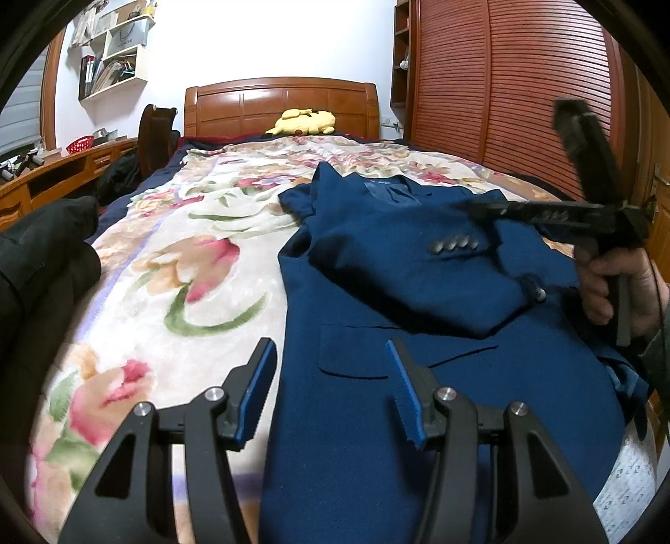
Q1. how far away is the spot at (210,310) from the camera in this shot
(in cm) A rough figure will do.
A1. Looks like 22 centimeters.

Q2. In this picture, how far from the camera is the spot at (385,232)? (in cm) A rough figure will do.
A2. Around 21 centimeters.

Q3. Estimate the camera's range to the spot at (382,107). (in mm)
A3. It's 1810 millimeters away.

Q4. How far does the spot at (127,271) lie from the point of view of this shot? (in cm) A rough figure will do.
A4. Maybe 26 centimeters.

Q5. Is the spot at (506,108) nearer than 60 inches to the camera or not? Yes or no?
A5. yes

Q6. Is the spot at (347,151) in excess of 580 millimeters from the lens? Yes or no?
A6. yes

